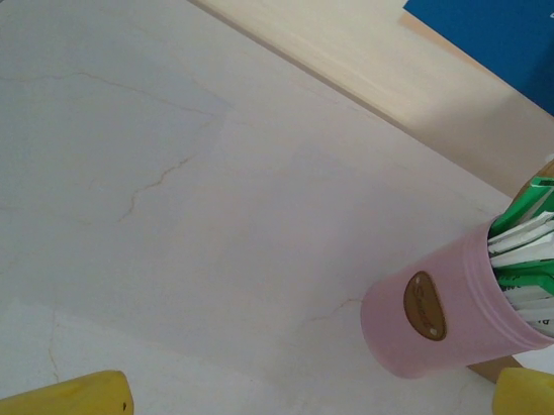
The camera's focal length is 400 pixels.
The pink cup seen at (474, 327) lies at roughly 29 cm from the camera.
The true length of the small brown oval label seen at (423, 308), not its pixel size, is 5 cm.
